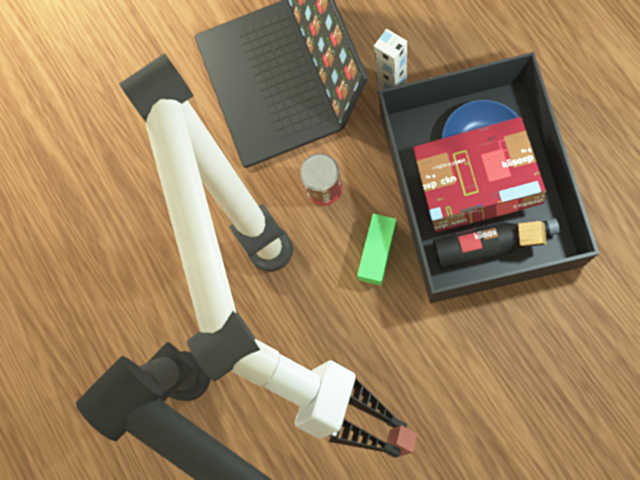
the box at pixel (479, 174), width
0.20 m
Check whether the width of the can is under 0.2 m. Return a boolean.
true
At what distance from the camera does the box at pixel (479, 174) appear?
1.43 m
how far is the box at pixel (479, 174) from the can at pixel (321, 179) in real life
0.29 m
